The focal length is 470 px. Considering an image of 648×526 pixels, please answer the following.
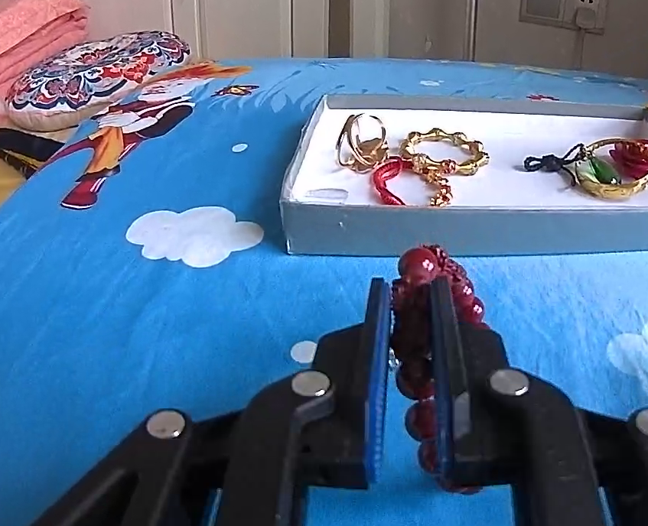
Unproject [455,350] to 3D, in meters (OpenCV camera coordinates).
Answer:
(0.024, 0.017, 0.084)

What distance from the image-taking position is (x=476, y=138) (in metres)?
0.350

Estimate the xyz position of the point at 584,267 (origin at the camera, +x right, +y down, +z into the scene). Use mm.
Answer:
(140, 6, 230)

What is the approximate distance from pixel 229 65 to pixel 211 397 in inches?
18.80

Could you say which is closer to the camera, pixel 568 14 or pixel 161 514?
pixel 161 514

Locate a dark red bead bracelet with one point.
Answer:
[440,279]

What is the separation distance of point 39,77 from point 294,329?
0.749 metres

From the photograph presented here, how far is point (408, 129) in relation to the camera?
0.359 m

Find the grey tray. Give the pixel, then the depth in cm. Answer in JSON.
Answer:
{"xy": [512, 227], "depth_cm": 23.0}

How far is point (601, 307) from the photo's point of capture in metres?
0.205

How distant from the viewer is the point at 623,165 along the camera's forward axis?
29.1 centimetres

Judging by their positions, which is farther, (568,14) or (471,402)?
(568,14)

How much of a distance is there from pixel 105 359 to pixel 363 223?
145mm

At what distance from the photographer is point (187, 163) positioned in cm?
35.5

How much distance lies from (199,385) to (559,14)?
911 millimetres

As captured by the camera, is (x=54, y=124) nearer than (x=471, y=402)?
No

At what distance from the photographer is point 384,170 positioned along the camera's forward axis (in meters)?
0.316

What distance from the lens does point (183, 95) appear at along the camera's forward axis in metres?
0.469

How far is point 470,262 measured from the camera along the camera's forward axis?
244 mm
